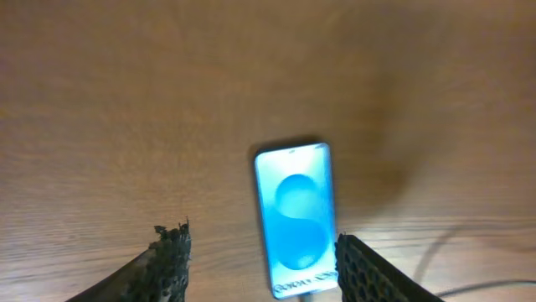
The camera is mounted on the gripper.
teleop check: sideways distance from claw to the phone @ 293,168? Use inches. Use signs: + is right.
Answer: 1.0
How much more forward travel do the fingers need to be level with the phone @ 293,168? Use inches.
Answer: 6.2
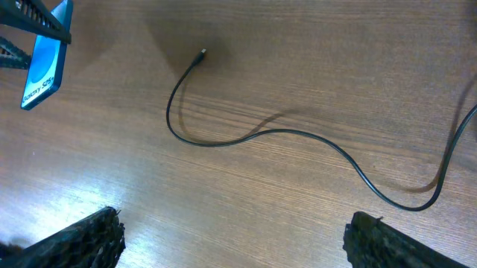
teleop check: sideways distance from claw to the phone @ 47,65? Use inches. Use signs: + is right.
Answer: -9.3
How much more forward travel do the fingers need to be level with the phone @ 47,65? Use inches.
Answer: 9.2
